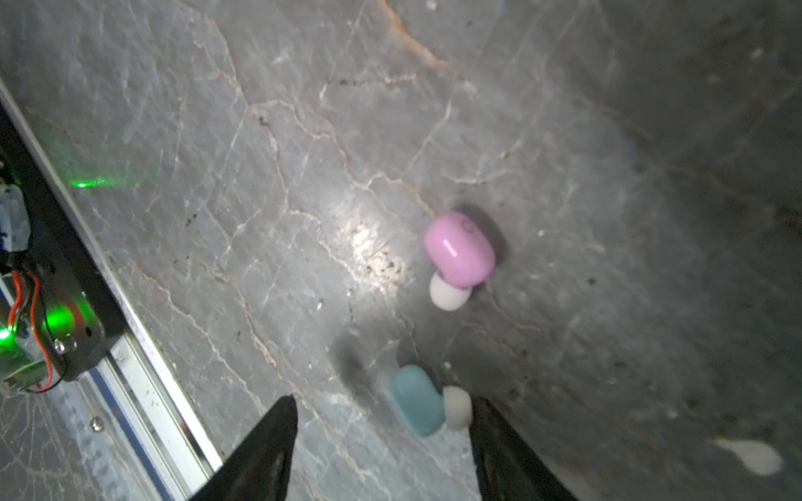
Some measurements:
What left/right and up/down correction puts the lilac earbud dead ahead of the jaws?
Shift 19 millimetres right and 56 millimetres up.
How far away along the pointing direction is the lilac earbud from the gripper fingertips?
6 millimetres in the pointing direction.
